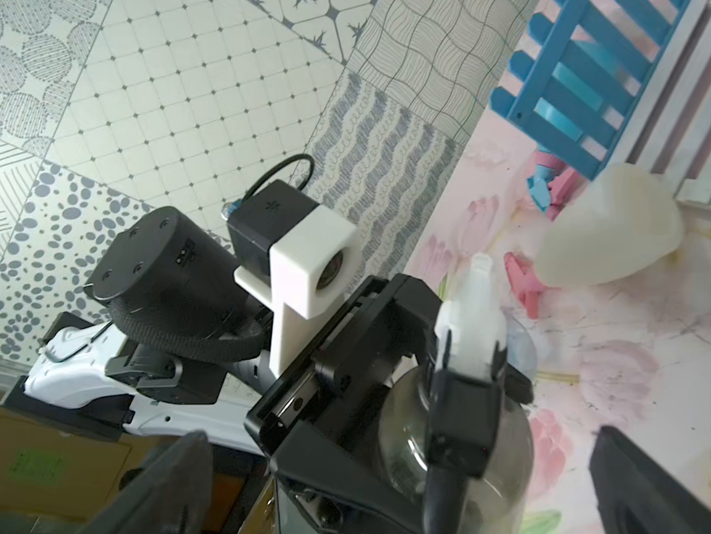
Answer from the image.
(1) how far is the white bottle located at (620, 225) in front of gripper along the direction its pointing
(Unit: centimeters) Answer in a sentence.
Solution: Looking down the gripper's axis, the fingertips are behind the white bottle located at (620, 225) by 21.8 centimeters.
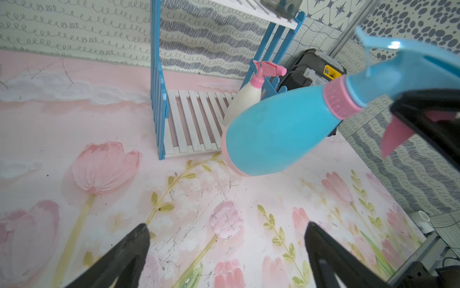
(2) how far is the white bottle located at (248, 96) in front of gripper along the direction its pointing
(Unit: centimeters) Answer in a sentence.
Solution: Looking down the gripper's axis, the fingertips are behind the white bottle located at (248, 96) by 33.4 centimeters.
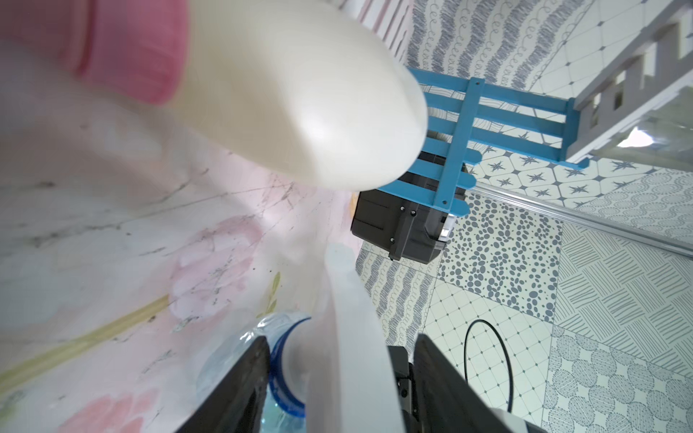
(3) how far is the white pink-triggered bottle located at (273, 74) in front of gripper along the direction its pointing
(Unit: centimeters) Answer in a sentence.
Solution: Looking down the gripper's axis, the fingertips are behind the white pink-triggered bottle located at (273, 74) by 1.7 centimeters.
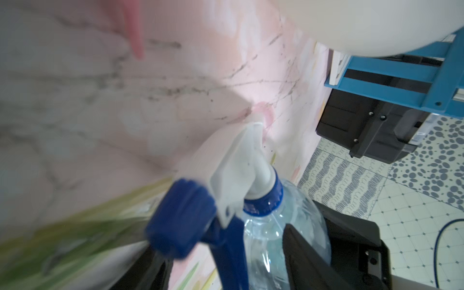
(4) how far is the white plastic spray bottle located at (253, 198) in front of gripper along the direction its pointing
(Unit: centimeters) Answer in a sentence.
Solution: Looking down the gripper's axis, the fingertips are behind the white plastic spray bottle located at (253, 198) by 0.6 centimeters.
